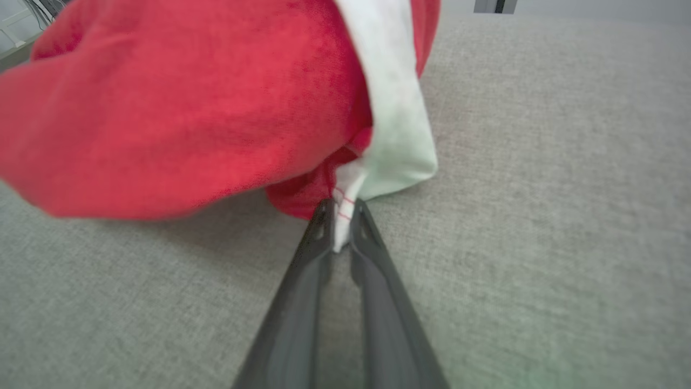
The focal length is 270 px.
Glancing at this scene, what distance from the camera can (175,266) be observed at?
9.7cm

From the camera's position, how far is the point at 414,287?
0.078 meters

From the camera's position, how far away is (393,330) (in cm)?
5.7

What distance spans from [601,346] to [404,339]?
0.172 ft

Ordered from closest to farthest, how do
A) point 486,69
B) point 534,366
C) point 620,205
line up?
point 534,366, point 620,205, point 486,69

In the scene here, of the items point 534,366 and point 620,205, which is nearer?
point 534,366

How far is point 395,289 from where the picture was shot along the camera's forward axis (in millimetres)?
65

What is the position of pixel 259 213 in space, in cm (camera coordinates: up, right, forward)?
(-0.9, -3.3, 10.4)

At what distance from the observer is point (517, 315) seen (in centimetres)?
6.9

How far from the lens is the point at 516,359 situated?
0.063 metres

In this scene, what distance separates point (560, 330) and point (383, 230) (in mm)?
54

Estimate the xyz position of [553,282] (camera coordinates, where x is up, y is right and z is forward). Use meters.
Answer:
(-0.026, 0.059, 0.072)

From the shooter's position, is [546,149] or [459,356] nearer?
[459,356]

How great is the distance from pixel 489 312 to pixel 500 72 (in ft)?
0.413

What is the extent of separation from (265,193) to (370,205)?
4.4cm

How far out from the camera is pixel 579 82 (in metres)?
0.125

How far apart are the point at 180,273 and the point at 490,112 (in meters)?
0.145

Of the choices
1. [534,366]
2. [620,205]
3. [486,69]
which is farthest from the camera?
[486,69]

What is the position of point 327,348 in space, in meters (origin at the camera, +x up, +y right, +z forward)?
(-0.043, -0.004, 0.072)

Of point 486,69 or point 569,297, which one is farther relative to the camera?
point 486,69

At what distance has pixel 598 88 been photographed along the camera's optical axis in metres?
0.120

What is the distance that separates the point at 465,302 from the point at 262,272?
0.064 m

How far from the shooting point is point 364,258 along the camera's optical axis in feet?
0.238
